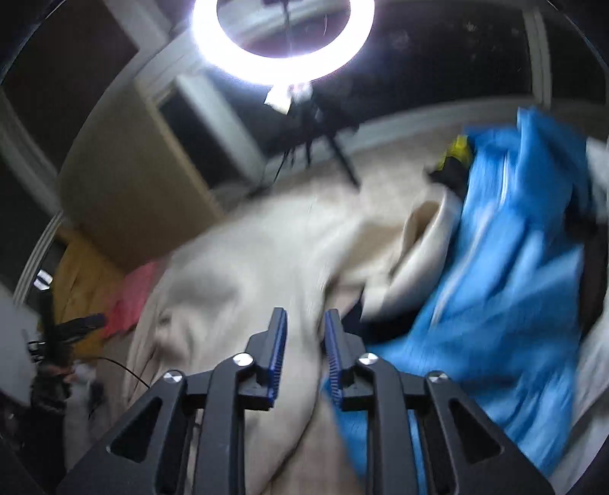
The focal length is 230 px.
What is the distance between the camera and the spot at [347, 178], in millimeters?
Seen from the camera, the spot at [347, 178] lies at a depth of 398 mm.
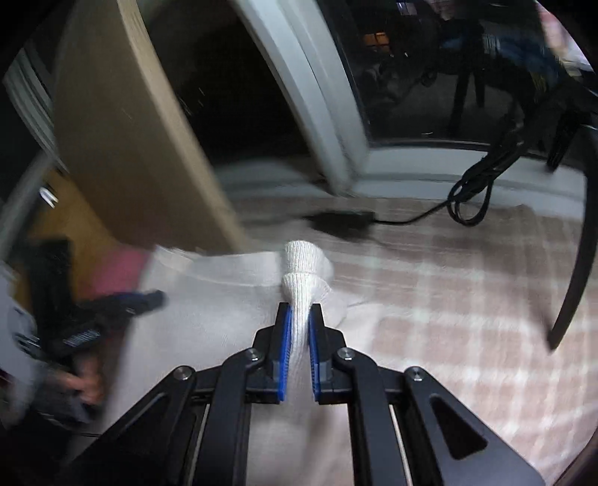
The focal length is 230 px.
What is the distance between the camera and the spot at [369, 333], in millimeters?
Seen from the camera, the spot at [369, 333] lies at a depth of 137 mm.
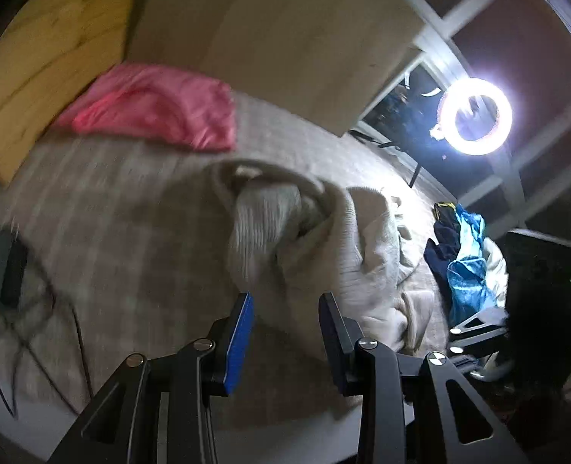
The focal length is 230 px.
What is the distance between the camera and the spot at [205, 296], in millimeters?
Seen from the camera, the spot at [205, 296] lies at a depth of 218 mm.
